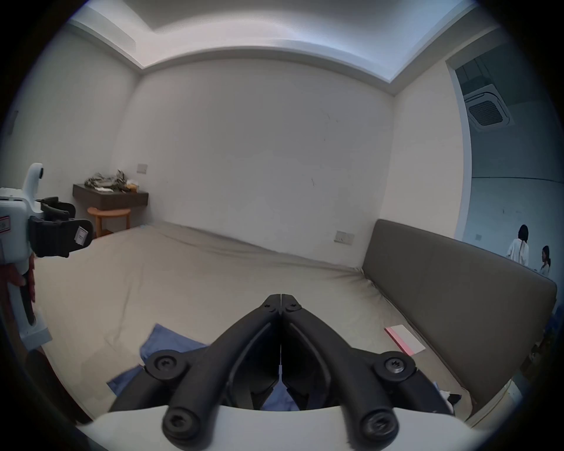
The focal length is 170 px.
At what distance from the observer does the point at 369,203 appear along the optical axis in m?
1.366

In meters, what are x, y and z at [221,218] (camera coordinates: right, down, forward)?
(-0.536, -0.061, 1.418)

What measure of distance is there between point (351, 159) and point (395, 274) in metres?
0.999

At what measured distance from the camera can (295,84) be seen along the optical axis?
118.6 cm

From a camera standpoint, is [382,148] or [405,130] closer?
[405,130]

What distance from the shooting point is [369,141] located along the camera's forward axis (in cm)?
127.0

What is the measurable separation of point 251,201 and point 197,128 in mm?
909

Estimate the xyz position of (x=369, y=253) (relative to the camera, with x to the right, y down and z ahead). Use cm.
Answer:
(77.3, 24.5, 132.9)

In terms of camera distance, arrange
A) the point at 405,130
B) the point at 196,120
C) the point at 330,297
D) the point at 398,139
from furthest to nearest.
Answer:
the point at 196,120
the point at 398,139
the point at 405,130
the point at 330,297

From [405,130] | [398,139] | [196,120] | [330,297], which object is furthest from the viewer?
[196,120]

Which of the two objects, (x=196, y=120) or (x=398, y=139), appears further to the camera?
(x=196, y=120)

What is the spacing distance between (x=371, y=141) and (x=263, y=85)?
1.135 metres

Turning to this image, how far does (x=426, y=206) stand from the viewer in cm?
81.2

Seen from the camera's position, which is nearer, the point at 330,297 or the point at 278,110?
the point at 330,297

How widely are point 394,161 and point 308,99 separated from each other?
3.163 feet

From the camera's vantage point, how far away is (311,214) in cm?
139.6

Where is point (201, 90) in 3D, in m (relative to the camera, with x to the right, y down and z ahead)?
(-0.812, -1.372, 1.193)

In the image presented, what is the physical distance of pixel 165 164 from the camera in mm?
1337

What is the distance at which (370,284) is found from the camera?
1.138 m

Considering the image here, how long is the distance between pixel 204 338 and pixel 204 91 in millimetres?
1955

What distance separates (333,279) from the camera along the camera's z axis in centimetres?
111.9

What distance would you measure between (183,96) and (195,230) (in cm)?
144.5

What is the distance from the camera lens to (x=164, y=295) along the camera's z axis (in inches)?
21.09
